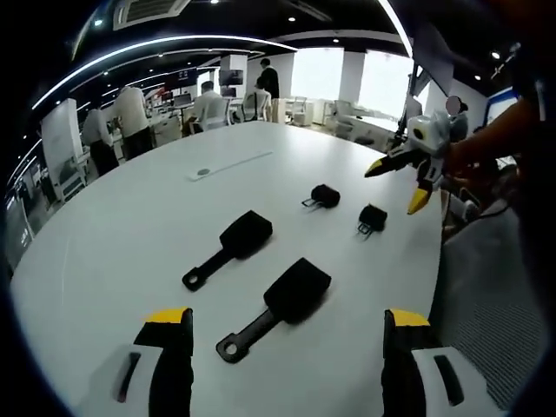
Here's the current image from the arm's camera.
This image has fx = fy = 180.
> Is the point at column 338, row 174 at less than 74 centimetres from the camera? True or false?
True.
> Is the point at column 252, row 91 at less than 100 centimetres from the camera? True or false?
False.
> Is the point at column 314, row 132 at less than 61 centimetres from the camera? True or false?
False.
> Is the point at column 253, row 371 at less than 26 centimetres from the camera? True or false?
True.
